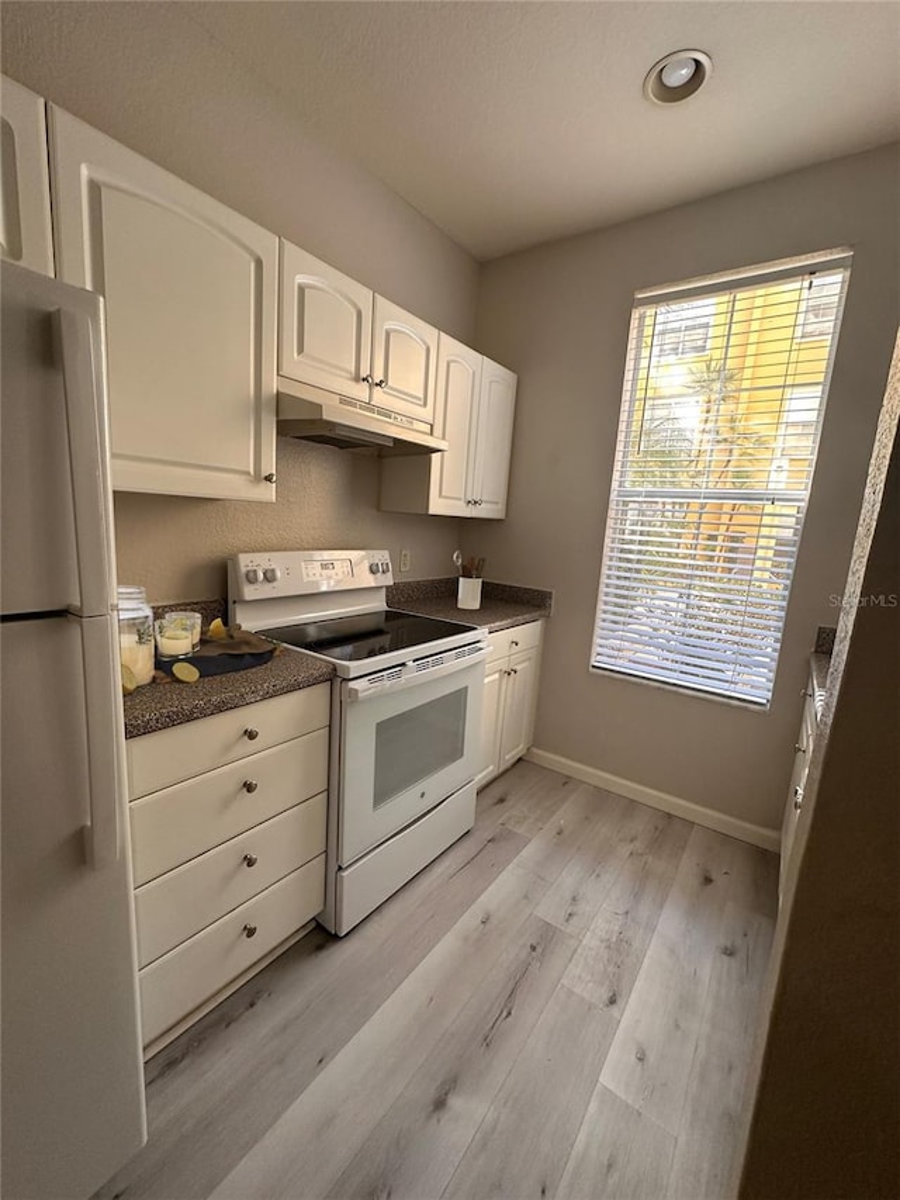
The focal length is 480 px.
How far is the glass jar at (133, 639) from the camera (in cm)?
121.7
